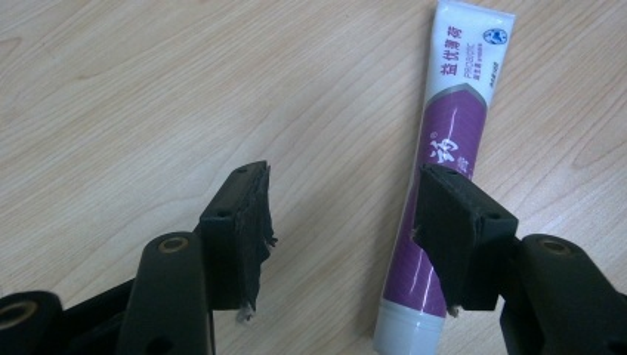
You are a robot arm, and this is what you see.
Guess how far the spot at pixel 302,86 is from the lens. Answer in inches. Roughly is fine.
Roughly 8 in.
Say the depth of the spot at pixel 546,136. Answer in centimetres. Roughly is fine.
Roughly 18 cm.
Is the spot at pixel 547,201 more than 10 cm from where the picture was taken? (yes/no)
Yes.
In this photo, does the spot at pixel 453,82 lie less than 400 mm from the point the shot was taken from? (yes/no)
Yes.
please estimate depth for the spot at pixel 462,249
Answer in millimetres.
Roughly 77 mm.
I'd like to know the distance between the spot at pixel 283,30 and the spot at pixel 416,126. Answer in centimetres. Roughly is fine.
Roughly 10 cm.
